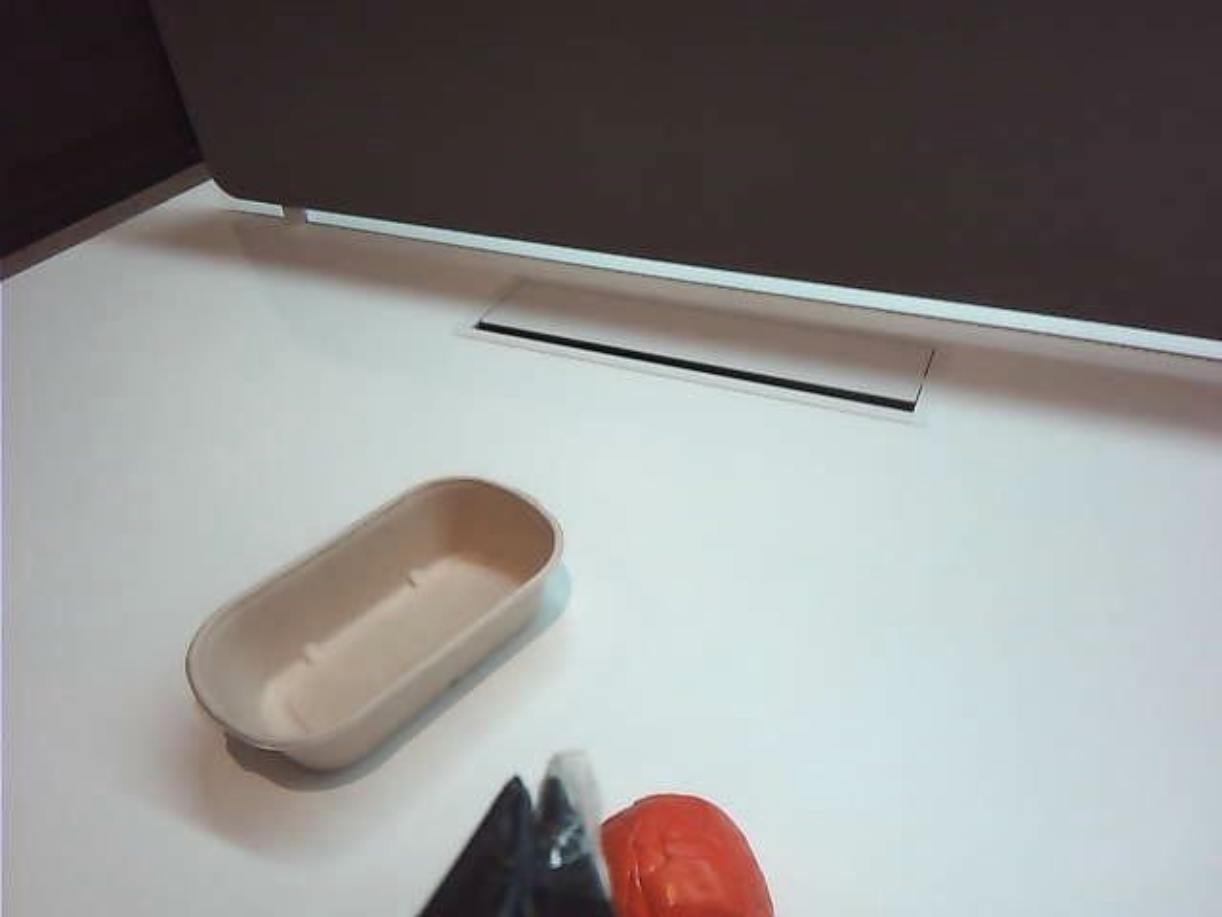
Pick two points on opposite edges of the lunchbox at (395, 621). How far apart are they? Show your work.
Real size ≈ 18.5 cm
Opposite edges: (223, 732), (553, 522)
Size in pixels = sqrt((553 - 223)^2 + (732 - 522)^2) = 391 px
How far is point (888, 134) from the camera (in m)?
0.624
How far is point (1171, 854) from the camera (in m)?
0.361
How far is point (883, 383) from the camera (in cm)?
64.9
